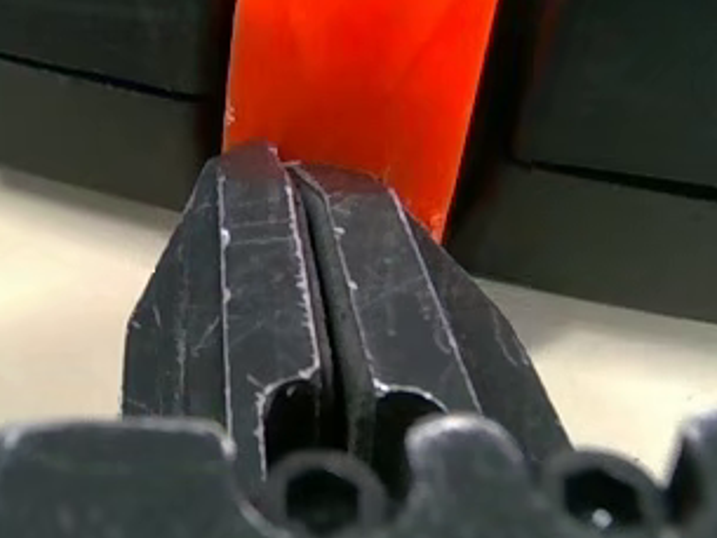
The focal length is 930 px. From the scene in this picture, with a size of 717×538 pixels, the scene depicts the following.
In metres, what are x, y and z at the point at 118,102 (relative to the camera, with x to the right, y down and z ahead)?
(-0.030, -0.021, 0.114)

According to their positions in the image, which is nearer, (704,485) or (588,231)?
(704,485)

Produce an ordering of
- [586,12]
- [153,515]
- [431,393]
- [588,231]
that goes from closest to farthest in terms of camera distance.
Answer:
[153,515] → [431,393] → [586,12] → [588,231]

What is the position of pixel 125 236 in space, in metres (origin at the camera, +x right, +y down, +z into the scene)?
(-0.032, -0.004, 0.125)

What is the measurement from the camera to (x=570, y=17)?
95 millimetres

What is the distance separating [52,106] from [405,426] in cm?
7.6

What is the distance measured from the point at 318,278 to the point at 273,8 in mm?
39

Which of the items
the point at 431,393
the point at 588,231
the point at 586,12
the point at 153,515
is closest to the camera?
the point at 153,515

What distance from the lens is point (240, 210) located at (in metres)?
0.080

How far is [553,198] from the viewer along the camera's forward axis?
11.5cm

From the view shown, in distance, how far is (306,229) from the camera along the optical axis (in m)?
0.083

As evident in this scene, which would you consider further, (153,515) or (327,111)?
(327,111)

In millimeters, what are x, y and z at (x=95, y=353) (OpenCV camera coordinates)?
(-32, 11, 114)

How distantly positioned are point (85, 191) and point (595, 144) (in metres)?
0.070

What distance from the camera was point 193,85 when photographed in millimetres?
109

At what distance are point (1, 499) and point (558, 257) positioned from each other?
93 mm

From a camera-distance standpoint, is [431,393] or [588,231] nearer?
[431,393]

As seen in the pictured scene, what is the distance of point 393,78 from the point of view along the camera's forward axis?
10.0 cm

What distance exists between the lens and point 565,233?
12.0cm

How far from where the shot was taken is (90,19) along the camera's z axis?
0.104m

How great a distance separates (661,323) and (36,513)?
0.104 m

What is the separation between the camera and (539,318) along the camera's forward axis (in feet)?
0.416
